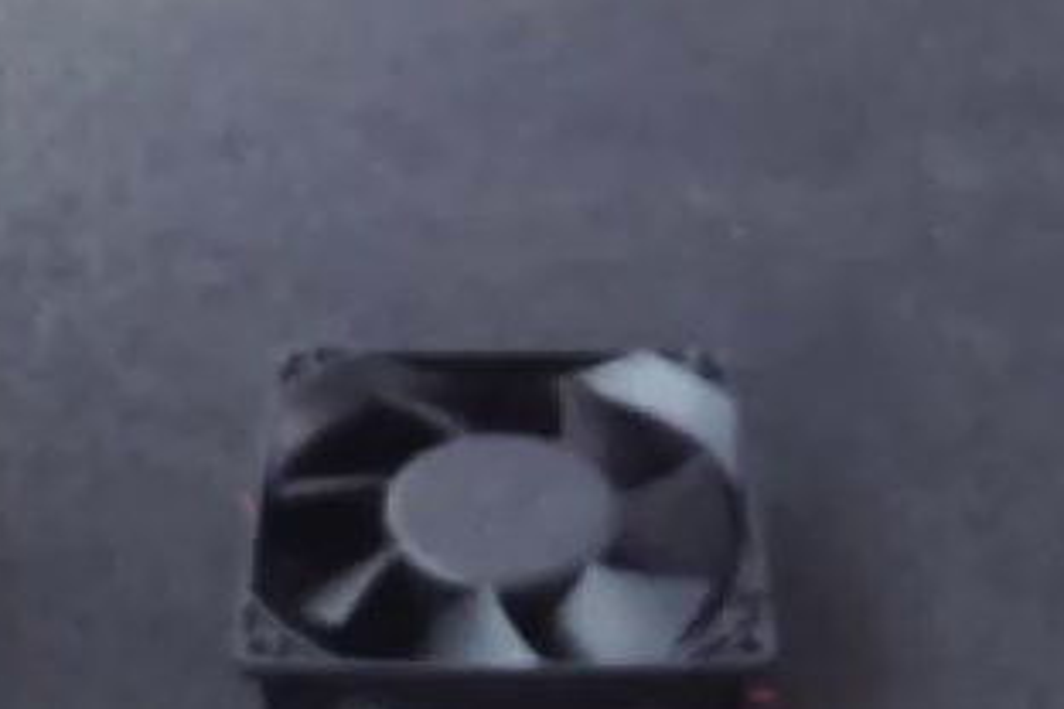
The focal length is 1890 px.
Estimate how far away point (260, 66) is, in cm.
55.1
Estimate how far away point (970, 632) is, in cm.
35.8
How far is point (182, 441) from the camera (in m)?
0.406
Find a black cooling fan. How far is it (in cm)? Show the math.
Position in the image: (506, 581)
Edges: (250, 567), (762, 567)
Span in the image = 762 - 250 = 512 px
True span: about 9.2 cm
Depth = focal length * true span / span in the image = 1890 * 9.2 / 512 = 34.0 cm
